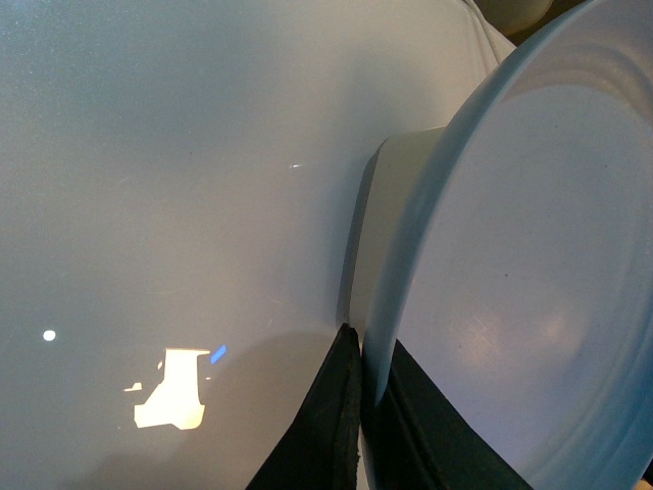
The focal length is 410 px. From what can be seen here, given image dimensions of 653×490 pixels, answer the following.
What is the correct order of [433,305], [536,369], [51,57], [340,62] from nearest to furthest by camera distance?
[433,305] → [536,369] → [51,57] → [340,62]

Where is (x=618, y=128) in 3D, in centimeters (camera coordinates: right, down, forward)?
(10.4, -4.4, 14.4)

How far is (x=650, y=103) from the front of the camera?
0.142 meters

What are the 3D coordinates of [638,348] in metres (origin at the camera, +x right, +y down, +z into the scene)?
(0.146, 0.046, 0.189)

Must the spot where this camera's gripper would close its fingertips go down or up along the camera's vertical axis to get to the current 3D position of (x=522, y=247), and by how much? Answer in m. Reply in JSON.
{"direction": "up", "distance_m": 0.022}

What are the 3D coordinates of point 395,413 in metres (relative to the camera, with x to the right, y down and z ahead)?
(0.012, 0.029, 0.073)

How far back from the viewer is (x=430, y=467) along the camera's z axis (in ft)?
0.201

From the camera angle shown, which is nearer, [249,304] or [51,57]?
[51,57]

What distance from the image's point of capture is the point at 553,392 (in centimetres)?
17.0

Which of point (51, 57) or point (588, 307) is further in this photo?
point (51, 57)

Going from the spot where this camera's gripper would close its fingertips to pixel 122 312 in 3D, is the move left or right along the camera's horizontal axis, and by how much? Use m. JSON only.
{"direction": "left", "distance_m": 0.176}

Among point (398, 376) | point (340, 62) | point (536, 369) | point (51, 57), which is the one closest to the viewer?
point (398, 376)

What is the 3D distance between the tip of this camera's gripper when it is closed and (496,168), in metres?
0.067

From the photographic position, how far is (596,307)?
0.569ft

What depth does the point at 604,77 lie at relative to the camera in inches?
5.12

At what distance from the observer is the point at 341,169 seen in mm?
450

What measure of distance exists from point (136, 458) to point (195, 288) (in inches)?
5.96

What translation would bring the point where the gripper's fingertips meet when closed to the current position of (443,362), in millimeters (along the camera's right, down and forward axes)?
(28, 14, 26)

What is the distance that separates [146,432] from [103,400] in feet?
0.156

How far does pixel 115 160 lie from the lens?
32.5 cm

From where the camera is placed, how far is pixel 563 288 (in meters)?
0.157

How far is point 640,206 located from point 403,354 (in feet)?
0.466

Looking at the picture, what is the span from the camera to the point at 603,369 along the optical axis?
0.604 ft

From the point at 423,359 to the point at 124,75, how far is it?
0.329 m

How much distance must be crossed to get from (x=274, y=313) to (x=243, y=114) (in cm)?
19.6

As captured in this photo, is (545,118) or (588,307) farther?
(588,307)

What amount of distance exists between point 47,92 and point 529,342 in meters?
0.350
